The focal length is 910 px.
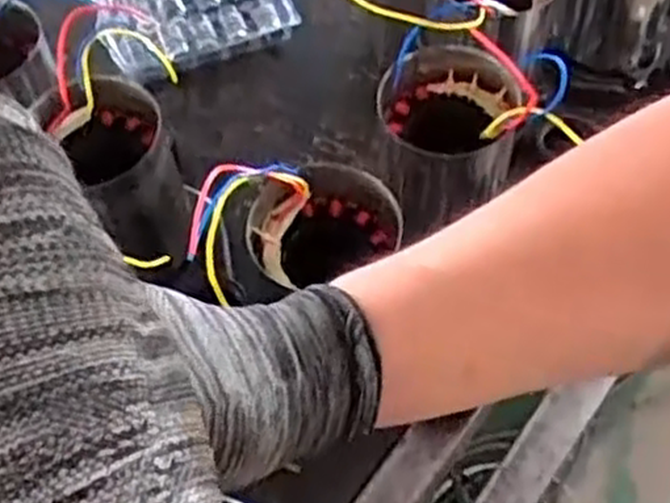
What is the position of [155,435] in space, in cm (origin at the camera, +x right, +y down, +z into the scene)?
(-2.9, 3.0, 14.9)

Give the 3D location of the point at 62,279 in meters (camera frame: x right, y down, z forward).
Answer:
(-0.046, 0.005, 0.153)

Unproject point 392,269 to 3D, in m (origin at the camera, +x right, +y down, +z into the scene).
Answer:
(0.021, 0.007, 0.335)

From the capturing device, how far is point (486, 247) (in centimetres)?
33.4

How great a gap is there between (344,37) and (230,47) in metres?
0.105

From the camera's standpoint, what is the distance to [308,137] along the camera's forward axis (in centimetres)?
77.6

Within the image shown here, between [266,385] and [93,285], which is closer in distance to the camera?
[93,285]

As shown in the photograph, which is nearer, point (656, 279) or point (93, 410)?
point (93, 410)

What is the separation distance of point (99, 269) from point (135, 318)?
0.035ft

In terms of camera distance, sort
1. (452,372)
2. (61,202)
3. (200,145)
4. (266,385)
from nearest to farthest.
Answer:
(61,202)
(266,385)
(452,372)
(200,145)

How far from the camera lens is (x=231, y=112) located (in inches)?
31.46

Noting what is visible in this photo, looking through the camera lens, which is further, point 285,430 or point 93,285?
point 285,430

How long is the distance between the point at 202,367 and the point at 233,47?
586mm

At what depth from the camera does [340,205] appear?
58.3cm

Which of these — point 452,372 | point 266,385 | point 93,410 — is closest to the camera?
point 93,410

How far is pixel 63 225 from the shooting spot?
0.527ft

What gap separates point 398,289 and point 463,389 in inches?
1.89

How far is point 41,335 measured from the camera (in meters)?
0.146

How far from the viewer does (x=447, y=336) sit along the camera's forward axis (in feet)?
1.087

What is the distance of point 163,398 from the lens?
0.154 m

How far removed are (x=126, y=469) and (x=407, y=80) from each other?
0.517 metres

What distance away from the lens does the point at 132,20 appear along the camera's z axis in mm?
831
